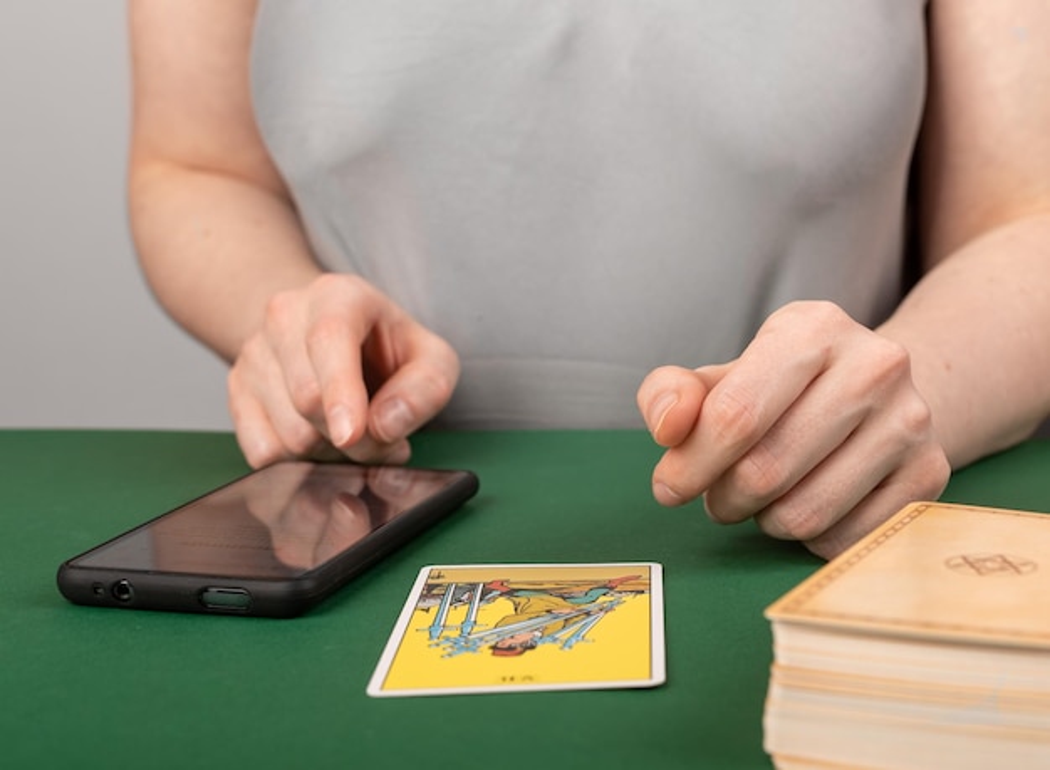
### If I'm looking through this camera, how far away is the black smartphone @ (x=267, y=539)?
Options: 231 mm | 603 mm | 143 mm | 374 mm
603 mm

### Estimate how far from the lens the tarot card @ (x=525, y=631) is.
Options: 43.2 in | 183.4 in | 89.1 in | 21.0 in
21.0 in

